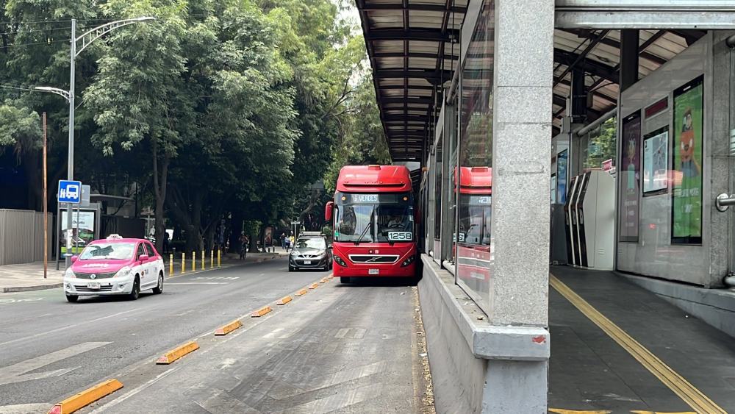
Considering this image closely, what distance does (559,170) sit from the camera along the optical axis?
60.3ft

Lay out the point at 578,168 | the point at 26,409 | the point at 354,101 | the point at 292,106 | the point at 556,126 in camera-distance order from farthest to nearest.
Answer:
1. the point at 354,101
2. the point at 292,106
3. the point at 556,126
4. the point at 578,168
5. the point at 26,409

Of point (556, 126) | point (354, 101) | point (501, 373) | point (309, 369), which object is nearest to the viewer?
point (501, 373)

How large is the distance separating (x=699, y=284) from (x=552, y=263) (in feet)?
21.1

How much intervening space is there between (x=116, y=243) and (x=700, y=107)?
14.7 meters

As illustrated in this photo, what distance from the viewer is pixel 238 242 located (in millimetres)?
48469

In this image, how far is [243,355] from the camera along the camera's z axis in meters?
9.94

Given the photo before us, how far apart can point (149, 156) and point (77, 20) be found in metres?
7.27

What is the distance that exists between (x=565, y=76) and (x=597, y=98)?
1634 mm

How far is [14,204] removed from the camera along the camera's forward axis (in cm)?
4344

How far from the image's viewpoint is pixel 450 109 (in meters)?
12.9

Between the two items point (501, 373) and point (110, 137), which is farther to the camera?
point (110, 137)

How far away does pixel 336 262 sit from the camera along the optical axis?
886 inches

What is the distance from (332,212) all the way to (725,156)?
51.2 ft

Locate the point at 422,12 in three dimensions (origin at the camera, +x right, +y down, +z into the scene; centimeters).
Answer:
(106, -369, 1398)

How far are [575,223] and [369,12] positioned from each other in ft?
19.0

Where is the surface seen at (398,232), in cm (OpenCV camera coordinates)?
(93, 79, 2250)

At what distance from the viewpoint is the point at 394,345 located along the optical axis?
432 inches

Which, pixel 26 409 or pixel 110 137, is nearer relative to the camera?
pixel 26 409

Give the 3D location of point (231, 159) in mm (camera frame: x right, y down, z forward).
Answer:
(-6879, -2410, 37062)

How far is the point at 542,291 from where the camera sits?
497cm

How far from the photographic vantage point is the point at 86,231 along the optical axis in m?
29.2

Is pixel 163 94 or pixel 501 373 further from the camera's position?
pixel 163 94
